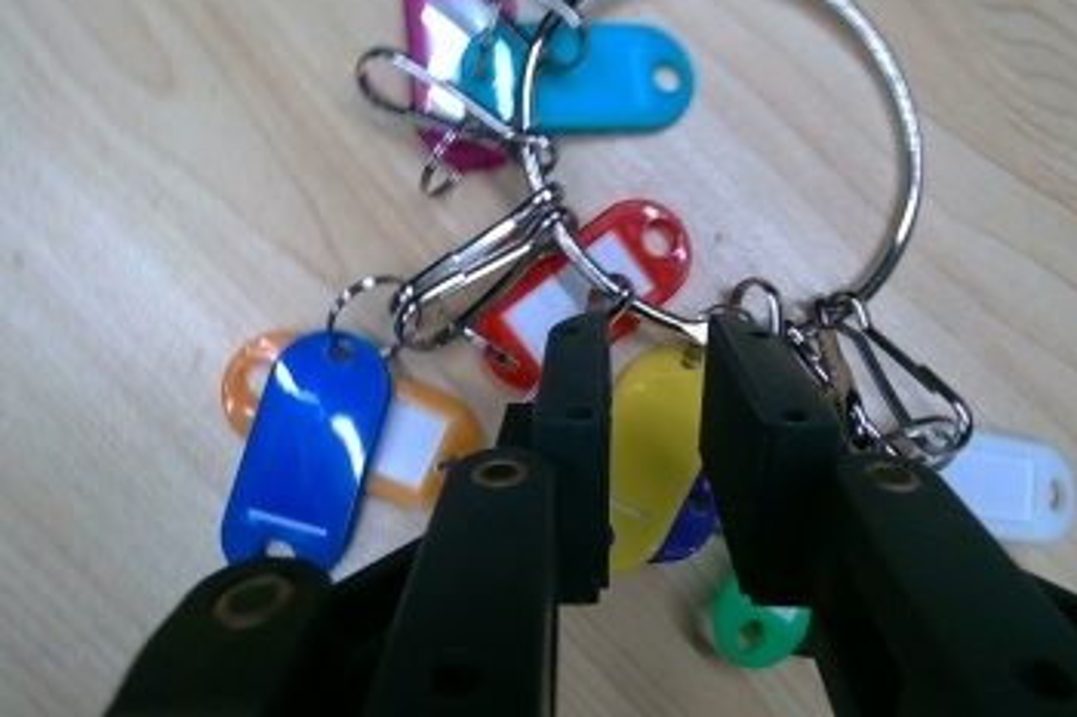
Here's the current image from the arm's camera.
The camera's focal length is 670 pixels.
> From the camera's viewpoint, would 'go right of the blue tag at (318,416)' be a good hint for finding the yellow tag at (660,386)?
Yes
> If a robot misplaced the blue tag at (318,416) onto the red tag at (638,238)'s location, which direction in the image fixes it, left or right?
Left
